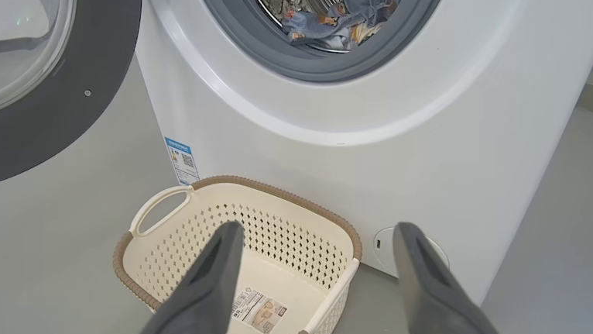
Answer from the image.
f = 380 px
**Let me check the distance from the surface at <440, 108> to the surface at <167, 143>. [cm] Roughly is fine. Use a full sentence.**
The 3D distance between the surface at <440, 108> and the surface at <167, 143> comes to 49 cm.

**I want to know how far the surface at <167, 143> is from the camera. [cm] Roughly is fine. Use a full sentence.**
In this image, the depth of the surface at <167, 143> is roughly 69 cm.

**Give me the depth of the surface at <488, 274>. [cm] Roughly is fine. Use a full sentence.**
The surface at <488, 274> lies at roughly 45 cm from the camera.

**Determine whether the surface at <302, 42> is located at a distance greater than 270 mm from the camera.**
yes

